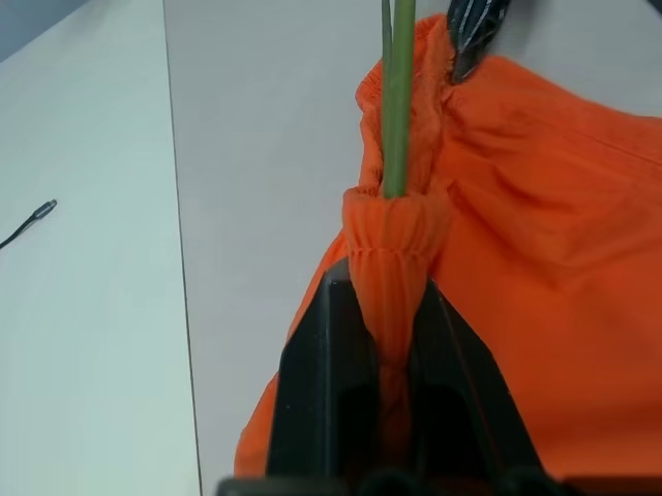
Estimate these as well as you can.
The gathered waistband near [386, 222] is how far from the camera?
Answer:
2.6 inches
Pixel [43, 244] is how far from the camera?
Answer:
16.7 inches
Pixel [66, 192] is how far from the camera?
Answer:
17.3 inches
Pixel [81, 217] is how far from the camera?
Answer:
16.3 inches
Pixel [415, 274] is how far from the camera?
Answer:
2.6 inches
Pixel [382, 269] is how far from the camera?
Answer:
2.6 inches
